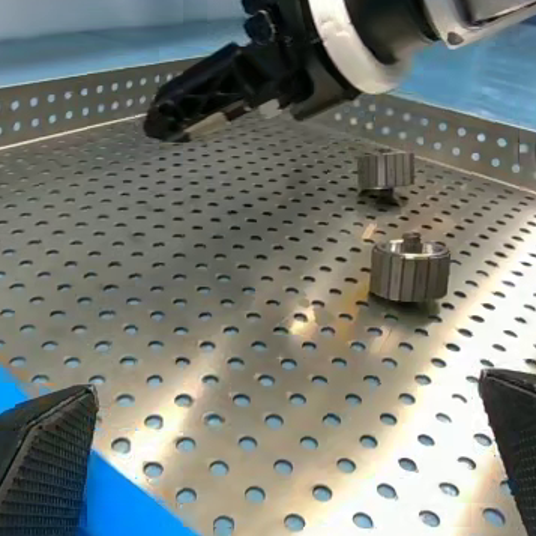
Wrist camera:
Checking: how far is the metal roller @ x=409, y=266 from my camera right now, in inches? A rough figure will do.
11 in
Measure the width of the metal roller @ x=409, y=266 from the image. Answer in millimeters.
38 mm
